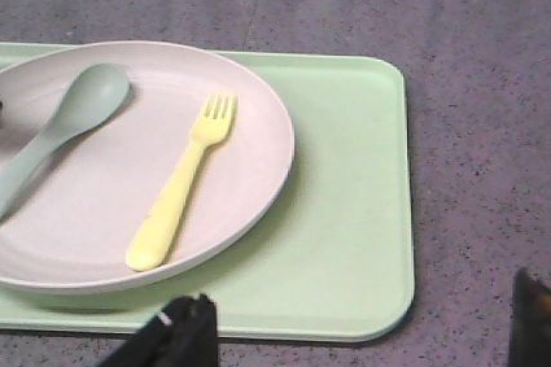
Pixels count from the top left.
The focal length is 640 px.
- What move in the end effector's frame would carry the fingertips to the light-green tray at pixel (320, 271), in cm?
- In the end effector's own frame, reaching the light-green tray at pixel (320, 271) takes a move of 2.0 centimetres to the left, 11.4 centimetres down and 22.0 centimetres forward.
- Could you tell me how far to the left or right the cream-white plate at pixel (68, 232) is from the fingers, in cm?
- Around 17.1 centimetres to the left.
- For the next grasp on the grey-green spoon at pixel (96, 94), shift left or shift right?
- Left, as far as I can tell.
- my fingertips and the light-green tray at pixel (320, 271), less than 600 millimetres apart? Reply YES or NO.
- YES
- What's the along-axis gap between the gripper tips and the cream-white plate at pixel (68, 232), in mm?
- Around 243 millimetres to go.
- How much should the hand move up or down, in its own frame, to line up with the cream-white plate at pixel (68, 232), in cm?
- Move 10.2 centimetres down.
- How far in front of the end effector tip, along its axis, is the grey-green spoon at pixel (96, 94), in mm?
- That'd be 369 millimetres.
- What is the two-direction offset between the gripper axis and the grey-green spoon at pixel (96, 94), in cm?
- It's 19.3 centimetres to the left and 5.0 centimetres down.
